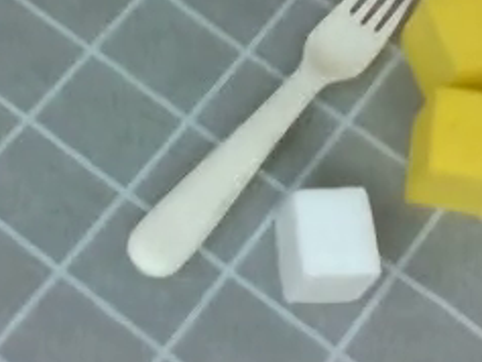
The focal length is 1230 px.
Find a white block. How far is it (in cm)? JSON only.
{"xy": [328, 255], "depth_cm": 41.4}
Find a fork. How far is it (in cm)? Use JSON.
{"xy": [354, 31], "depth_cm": 48.6}
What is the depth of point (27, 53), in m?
0.478
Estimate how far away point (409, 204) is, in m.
0.463
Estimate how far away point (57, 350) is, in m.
0.430
